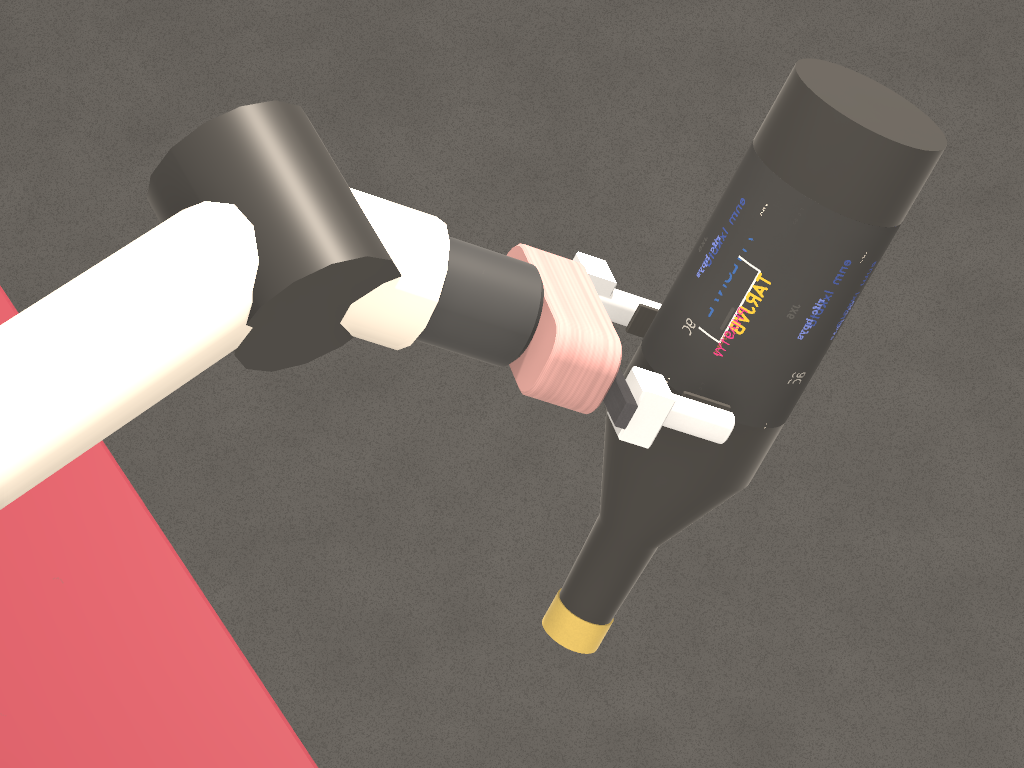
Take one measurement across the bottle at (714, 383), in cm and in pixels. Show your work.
Real size ≈ 30.6 cm
Edge pixels: (567, 648), (881, 85)
Apparent size = √((881 − 567)² + (648 − 85)²) = 645 px
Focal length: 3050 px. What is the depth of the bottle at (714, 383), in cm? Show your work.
Distance = focal length × real size ÷ apparent size = 3050 × 30.6 ÷ 645 = 144.7 cm
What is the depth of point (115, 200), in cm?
271.6
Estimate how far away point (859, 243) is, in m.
1.34
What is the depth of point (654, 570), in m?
2.57
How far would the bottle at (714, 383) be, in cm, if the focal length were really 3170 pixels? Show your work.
Distance = focal length × real size ÷ apparent size = 3170 × 30.6 ÷ 645 = 150.4 cm
